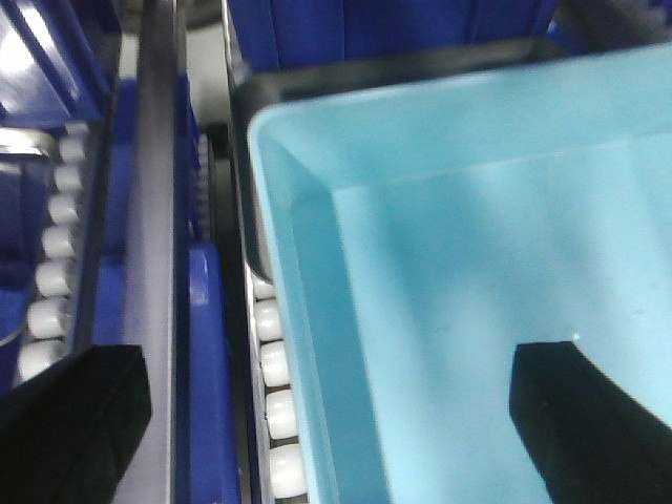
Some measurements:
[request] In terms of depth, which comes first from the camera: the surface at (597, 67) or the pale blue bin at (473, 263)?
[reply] The surface at (597, 67).
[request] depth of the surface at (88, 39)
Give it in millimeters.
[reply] 473 mm.
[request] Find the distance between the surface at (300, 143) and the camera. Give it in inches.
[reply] 11.2 in.
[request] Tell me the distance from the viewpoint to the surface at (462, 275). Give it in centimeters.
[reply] 31.1 cm.
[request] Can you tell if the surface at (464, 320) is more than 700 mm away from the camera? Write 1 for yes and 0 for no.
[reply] 0
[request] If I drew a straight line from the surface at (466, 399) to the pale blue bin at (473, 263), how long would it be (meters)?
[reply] 0.079 m.
